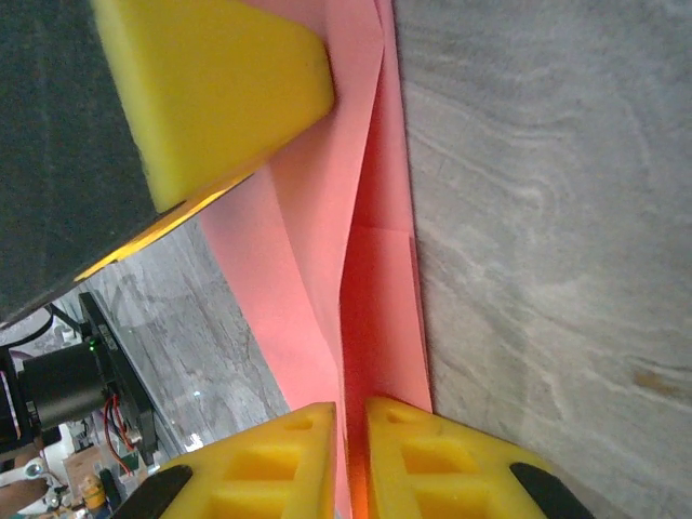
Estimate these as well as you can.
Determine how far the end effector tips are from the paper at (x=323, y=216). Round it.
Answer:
5 cm
